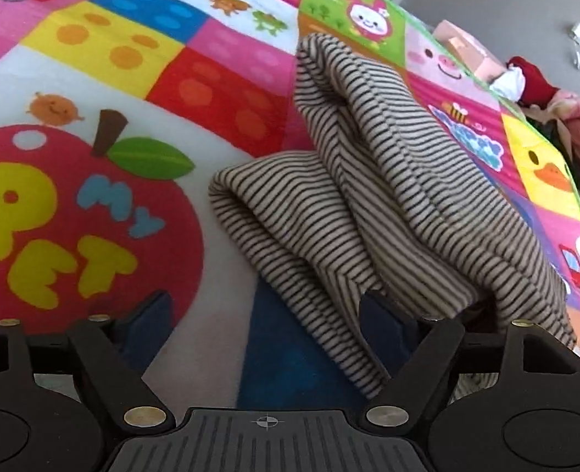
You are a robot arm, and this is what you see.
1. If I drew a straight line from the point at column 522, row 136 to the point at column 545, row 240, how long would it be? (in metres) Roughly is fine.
~0.25 m.
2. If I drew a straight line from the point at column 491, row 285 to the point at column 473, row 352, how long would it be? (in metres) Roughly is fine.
~0.07 m.
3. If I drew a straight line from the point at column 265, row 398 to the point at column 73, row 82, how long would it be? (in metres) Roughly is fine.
~0.20 m.
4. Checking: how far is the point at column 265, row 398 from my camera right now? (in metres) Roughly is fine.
~0.16 m.
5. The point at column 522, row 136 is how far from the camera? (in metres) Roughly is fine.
~0.61 m.
